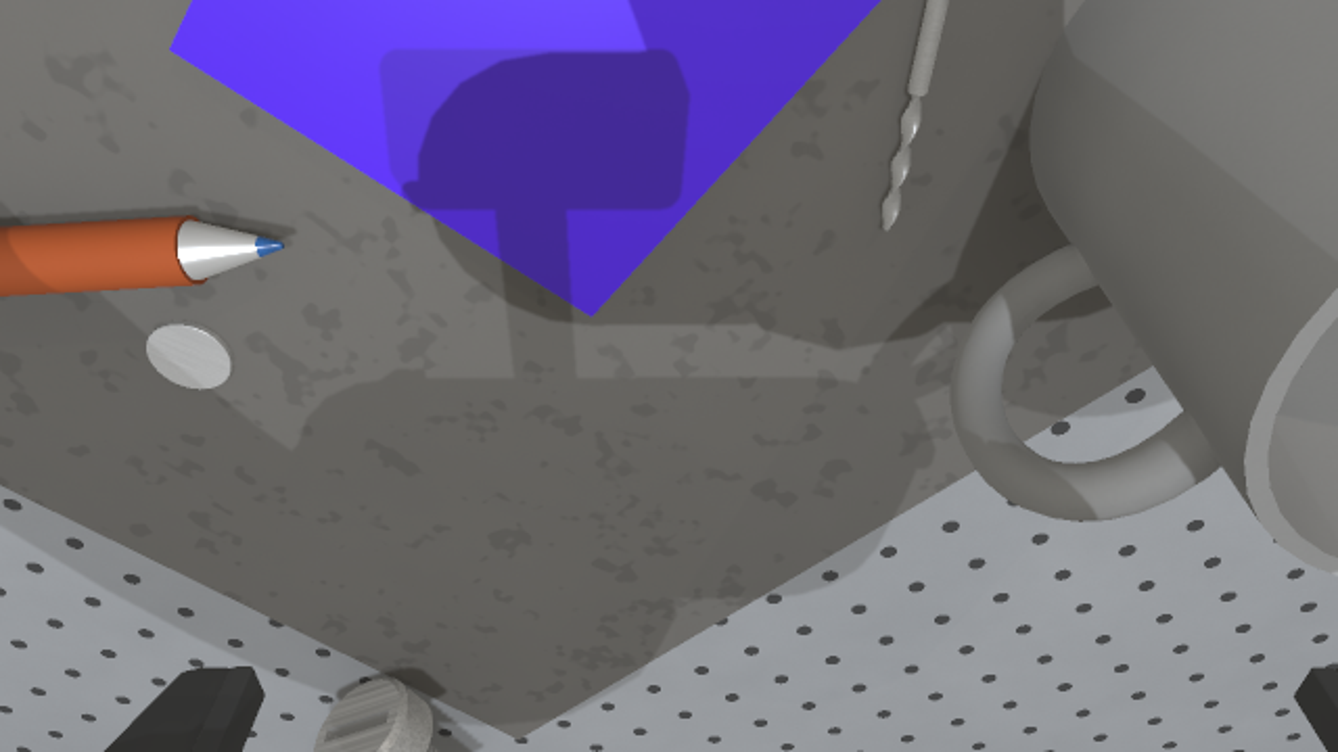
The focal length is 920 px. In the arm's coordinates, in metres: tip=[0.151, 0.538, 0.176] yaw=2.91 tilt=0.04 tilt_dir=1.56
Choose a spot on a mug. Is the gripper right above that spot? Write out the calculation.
Mug: at (1190, 255)
Where the gripper would land: (719, 143)
Gap right in the picture ≈ 0.066 m
Gap up in the picture ≈ 0.011 m, ignoring height (the point only appears below the landing spot because of the viewpoint)
Picture right, in the arm's axes = (cos(yaw), sin(yaw)) = (cos(2.91), sin(2.91)) = (-0.973, 0.230)
Picture up, in the arm's axes = (-sin(yaw), cos(yaw)) = (-0.230, -0.973)
Move = gap right * picture right + gap up * picture up = 0.066 * (-0.973, 0.230) + 0.011 * (-0.230, -0.973) = (-0.067, 0.004) m
New position = tip + move = (0.151, 0.538) + (-0.067, 0.004) = (0.084, 0.542) m
Distance to move = sqrt((-0.067)^2 + 0.004^2) = 0.067 m
Lined up (within 0.02 m)? 0.067 >= 0.02, so no
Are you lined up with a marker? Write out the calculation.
Marker: at (122, 255)
Where the gripper would land: (719, 143)
Gap right in the picture ≈ -0.129 m
Gap up in the picture ≈ -0.020 m
Picture right, in the arm's axes = (cos(yaw), sin(yaw)) = (cos(2.91), sin(2.91)) = (-0.973, 0.230)
Picture up, in the arm's axes = (-sin(yaw), cos(yaw)) = (-0.230, -0.973)
Move = gap right * picture right + gap up * picture up = -0.129 * (-0.973, 0.230) + (-0.020) * (-0.230, -0.973) = (0.130, -0.010) m
New position = tip + move = (0.151, 0.538) + (0.130, -0.010) = (0.281, 0.528) m
Distance to move = sqrt(0.130^2 + (-0.010)^2) = 0.130 m
Lined up (within 0.02 m)? 0.130 >= 0.02, so no
